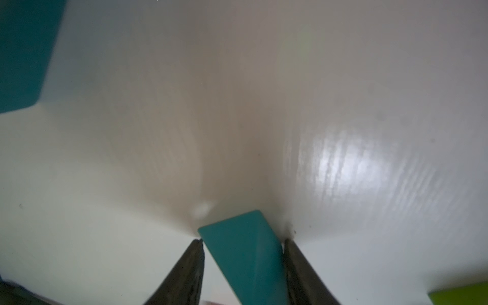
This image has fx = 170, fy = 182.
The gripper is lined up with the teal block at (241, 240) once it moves 0.0 in left and 0.6 in up.
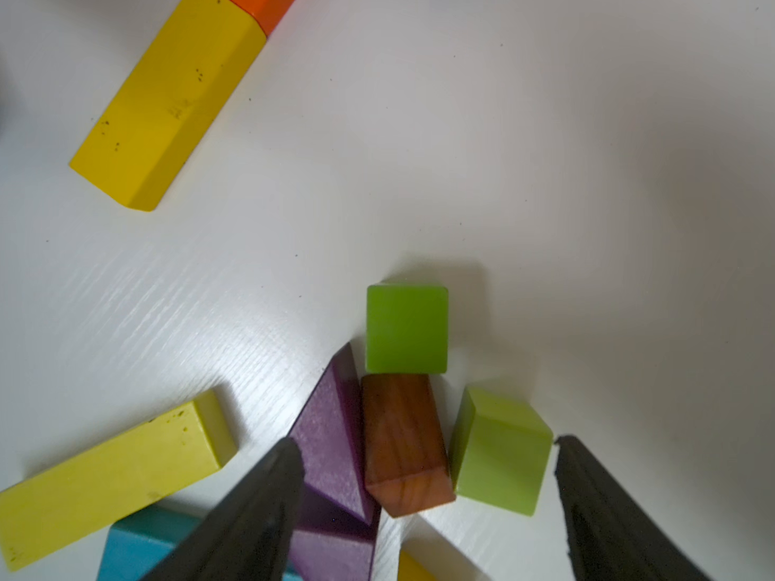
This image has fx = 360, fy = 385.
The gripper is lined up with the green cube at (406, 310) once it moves 0.2 in left and 0.5 in up.
